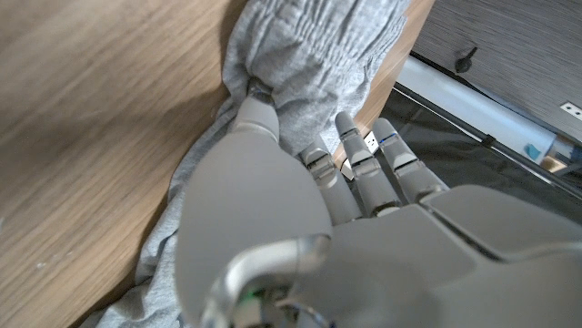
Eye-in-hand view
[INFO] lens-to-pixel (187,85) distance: 119 millimeters
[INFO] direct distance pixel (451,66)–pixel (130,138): 1755 millimeters
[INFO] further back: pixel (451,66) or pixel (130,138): pixel (451,66)
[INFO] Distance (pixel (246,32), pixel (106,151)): 95 millimeters
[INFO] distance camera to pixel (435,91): 1282 millimeters
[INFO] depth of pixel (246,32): 110 millimeters
